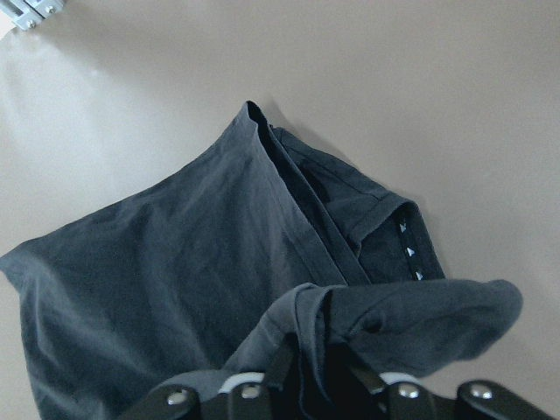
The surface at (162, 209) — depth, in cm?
approx. 40.3 centimeters

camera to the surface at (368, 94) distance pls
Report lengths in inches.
approx. 15.9 inches

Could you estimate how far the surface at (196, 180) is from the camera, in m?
approx. 0.402 meters

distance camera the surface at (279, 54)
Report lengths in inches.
approx. 17.6 inches

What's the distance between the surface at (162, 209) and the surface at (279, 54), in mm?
approx. 212 millimeters

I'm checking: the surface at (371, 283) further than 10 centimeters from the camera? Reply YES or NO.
YES

